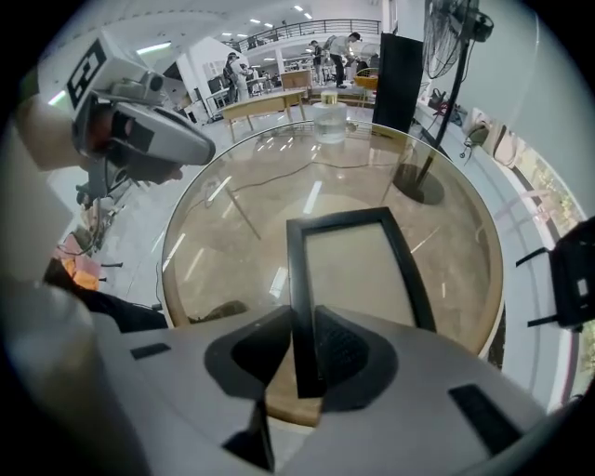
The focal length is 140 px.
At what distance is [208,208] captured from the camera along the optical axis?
0.290 metres

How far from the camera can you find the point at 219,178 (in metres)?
0.312

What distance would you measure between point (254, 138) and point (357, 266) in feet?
1.392

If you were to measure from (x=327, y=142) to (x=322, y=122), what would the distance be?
0.045 meters

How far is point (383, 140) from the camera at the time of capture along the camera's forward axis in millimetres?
327

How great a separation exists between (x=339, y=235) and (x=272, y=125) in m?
2.283

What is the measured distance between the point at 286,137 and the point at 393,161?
33.2cm

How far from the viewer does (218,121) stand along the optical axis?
269.5cm

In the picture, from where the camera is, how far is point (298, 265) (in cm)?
12.3

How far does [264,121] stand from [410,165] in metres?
2.482

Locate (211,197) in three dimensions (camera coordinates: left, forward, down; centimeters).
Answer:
(22.3, 29.7, -9.5)

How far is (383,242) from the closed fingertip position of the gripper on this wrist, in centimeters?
9.9

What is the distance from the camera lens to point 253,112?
108.9 centimetres

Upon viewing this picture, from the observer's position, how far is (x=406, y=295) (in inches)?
4.09

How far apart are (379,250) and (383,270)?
0.74 inches

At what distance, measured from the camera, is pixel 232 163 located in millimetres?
330

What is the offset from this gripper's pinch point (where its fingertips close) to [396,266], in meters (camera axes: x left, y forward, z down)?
(-0.094, 0.008, -0.025)

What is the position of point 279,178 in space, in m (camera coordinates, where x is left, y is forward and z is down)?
(0.079, 0.436, -0.193)

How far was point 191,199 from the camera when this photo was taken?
0.248m

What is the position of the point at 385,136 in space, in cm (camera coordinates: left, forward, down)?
(-23.6, 31.7, -29.0)
